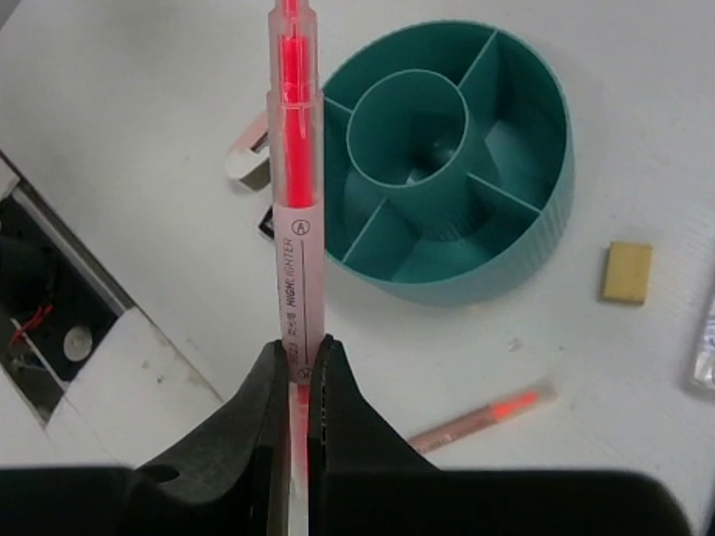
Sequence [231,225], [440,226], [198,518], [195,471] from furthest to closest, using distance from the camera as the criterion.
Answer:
[231,225], [440,226], [195,471], [198,518]

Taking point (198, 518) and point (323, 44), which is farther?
point (323, 44)

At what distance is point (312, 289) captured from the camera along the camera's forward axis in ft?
0.409

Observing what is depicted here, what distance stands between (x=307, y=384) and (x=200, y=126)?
0.434 metres

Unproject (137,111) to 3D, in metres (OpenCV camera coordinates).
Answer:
(-0.195, -0.139, 0.538)

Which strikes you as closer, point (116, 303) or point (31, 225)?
point (116, 303)

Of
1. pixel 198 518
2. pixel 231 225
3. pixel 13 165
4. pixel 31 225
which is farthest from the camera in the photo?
pixel 13 165

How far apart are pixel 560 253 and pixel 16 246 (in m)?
0.411

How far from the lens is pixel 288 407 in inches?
3.93

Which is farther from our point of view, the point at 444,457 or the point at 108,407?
the point at 108,407

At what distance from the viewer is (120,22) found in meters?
0.573

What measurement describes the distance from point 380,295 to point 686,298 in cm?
17.9

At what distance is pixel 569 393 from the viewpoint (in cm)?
35.7

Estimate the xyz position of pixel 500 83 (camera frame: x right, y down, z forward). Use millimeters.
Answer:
(80, -103, 349)

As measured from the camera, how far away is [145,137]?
1.731 feet

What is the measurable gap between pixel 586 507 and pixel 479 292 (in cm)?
31.5

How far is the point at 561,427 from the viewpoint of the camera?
0.354 metres

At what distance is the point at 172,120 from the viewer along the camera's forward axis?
520 mm

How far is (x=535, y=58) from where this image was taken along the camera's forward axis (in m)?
0.313

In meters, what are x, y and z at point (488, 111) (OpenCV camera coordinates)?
(0.076, -0.091, 0.362)

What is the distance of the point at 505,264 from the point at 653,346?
10.9 cm

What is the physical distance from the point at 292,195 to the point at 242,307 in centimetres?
35.0

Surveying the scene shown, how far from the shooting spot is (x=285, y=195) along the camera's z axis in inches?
4.40
